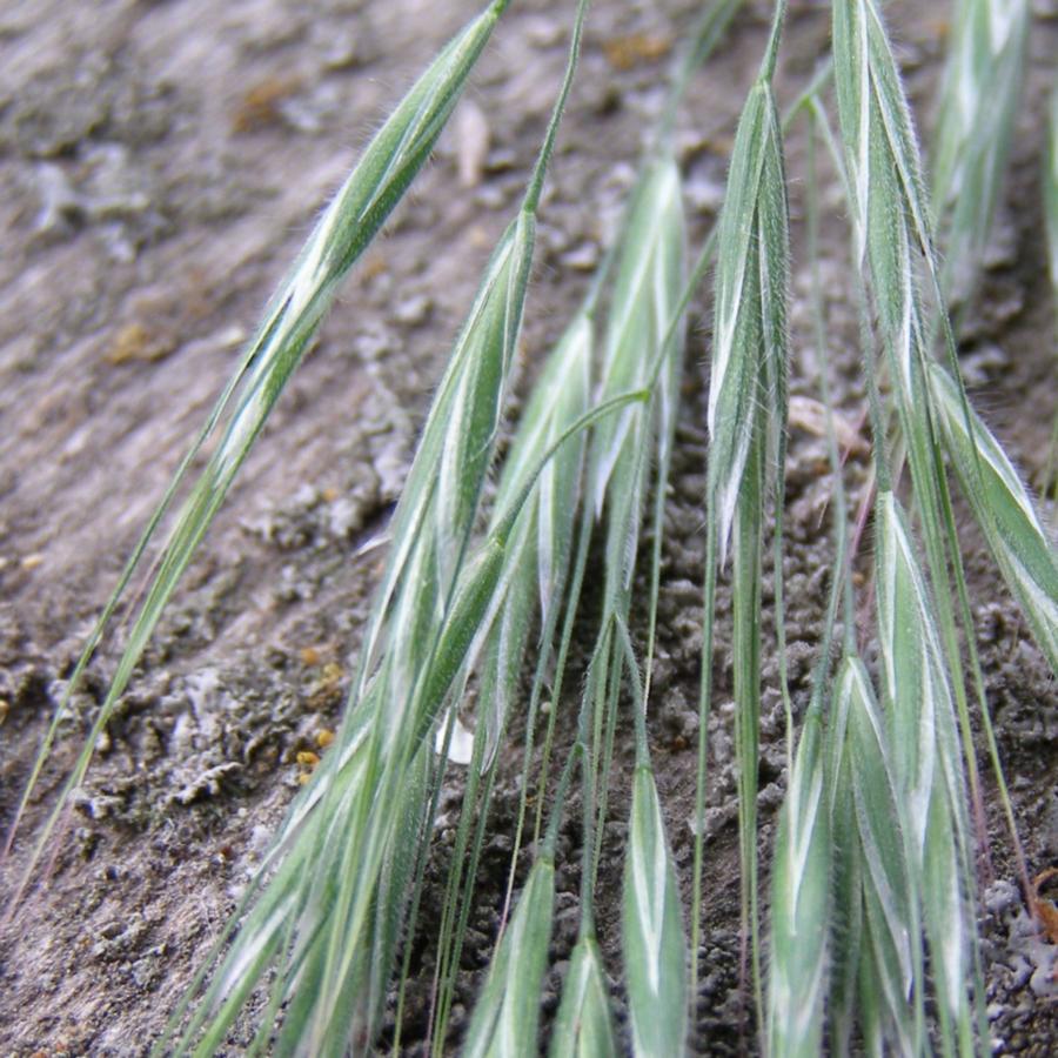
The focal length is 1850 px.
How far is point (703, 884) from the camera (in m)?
0.072
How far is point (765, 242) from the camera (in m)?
0.073
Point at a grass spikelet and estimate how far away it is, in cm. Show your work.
Pixel: (744, 426)
Edge pixels: (758, 1011), (779, 9)
Span in the image = √((779 - 758)² + (1011 - 9)²) = 1002 px
Physical span ≈ 3.9 cm
Depth = focal length · physical span / span in the image = 1850 · 3.9 / 1002 = 7.2 cm
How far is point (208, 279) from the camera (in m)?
0.096
